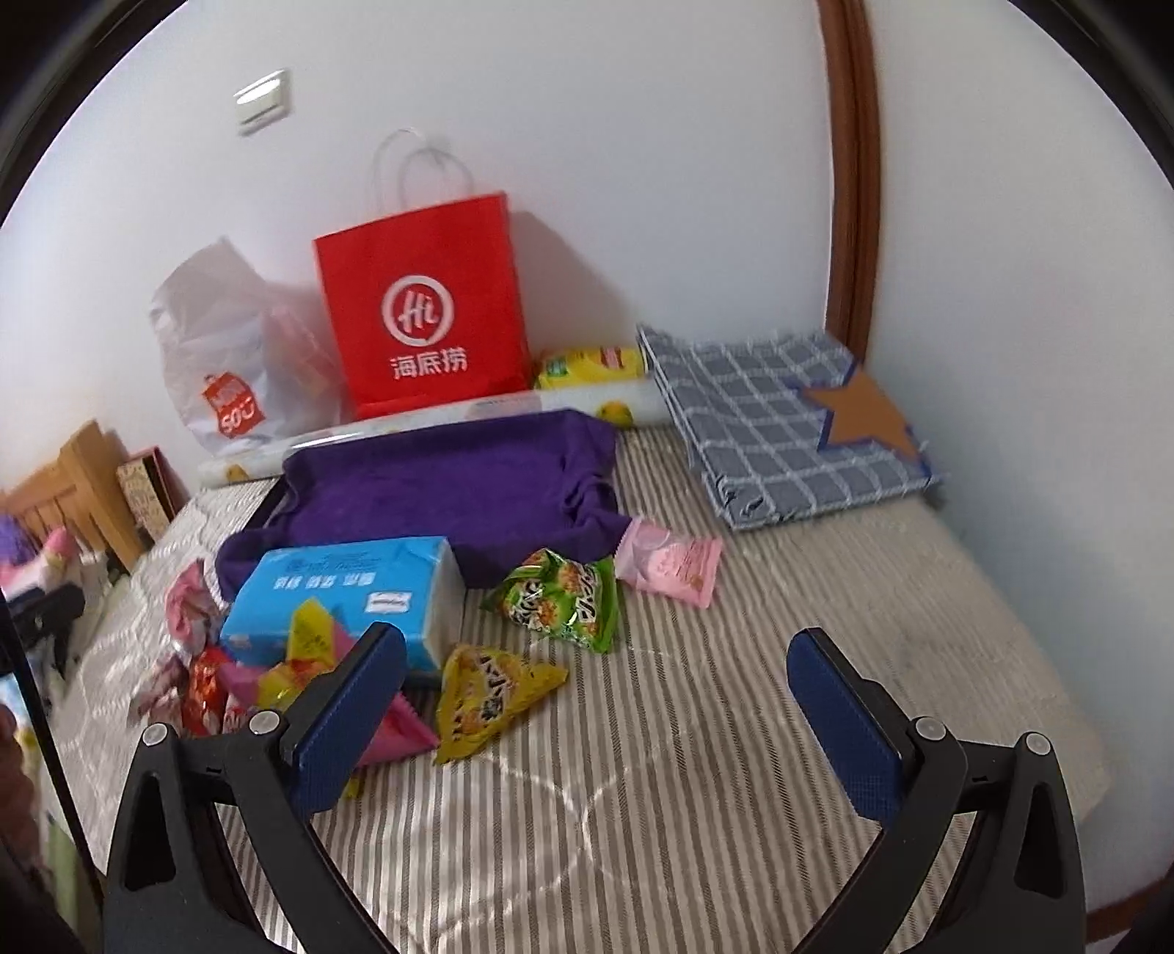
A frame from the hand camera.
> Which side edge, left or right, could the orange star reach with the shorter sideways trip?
right
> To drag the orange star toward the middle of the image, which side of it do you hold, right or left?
left
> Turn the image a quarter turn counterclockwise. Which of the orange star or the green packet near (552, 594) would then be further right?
the green packet
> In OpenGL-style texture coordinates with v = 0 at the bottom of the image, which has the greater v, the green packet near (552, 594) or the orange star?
the orange star
